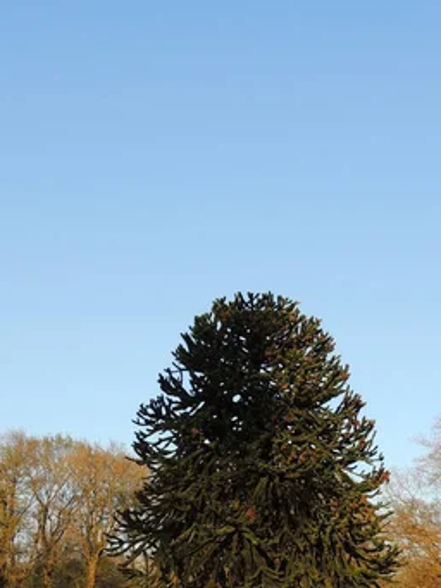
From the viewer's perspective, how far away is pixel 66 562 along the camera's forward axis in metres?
46.3

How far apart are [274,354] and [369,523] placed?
3.37 m

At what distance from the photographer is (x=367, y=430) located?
49.4 ft

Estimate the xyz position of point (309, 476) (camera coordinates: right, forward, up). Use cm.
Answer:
(150, 1441, -310)

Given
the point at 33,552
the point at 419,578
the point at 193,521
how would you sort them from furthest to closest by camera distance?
1. the point at 33,552
2. the point at 419,578
3. the point at 193,521

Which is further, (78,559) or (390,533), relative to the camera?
(78,559)

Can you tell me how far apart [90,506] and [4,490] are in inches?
189

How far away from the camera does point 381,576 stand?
14530 mm

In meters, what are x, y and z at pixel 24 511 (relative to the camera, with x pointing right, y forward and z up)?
(-10.25, 44.90, -11.38)

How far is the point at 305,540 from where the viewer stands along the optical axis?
13.9 meters

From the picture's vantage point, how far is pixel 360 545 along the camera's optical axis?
14569 mm

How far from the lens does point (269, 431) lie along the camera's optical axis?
14.6 meters

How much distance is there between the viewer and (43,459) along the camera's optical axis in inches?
1814

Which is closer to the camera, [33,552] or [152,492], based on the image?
[152,492]

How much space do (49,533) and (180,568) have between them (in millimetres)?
33357

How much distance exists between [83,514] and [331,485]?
112 ft

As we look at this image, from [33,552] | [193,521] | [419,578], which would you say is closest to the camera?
[193,521]

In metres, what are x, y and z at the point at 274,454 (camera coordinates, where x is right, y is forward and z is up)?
(0.92, 14.44, -2.72)

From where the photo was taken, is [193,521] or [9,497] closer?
[193,521]

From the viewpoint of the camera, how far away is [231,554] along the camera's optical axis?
13.9 m

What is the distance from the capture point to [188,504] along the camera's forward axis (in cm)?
1442

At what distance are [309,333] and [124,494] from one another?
33.2m

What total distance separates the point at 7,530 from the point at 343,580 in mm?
32385
